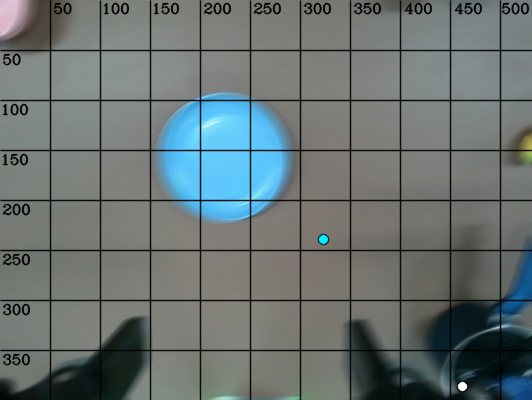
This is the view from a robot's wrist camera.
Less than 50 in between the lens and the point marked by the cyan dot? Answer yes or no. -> yes
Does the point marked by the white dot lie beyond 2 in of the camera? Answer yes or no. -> yes
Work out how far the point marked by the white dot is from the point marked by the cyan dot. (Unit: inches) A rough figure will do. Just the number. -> 19
